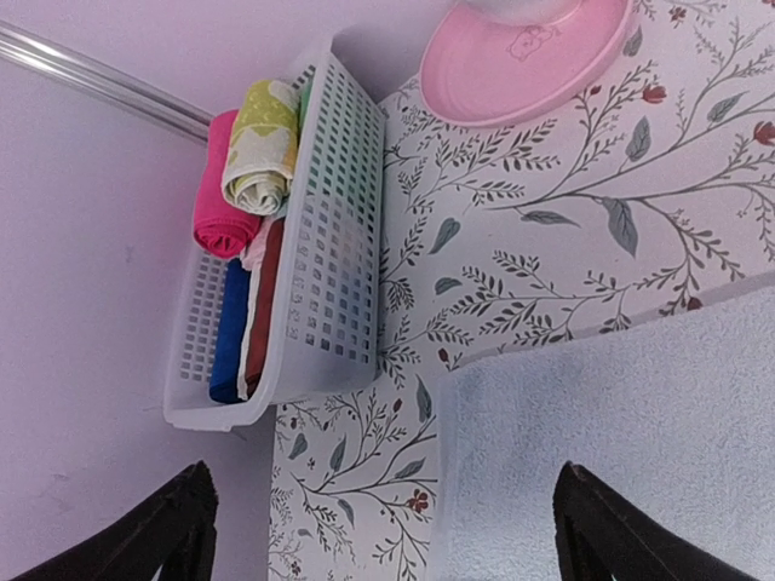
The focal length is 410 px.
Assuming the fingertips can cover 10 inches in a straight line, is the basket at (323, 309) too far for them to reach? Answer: No
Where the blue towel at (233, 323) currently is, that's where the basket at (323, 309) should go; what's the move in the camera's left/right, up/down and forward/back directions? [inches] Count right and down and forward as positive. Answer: (-4.2, +0.9, +4.9)
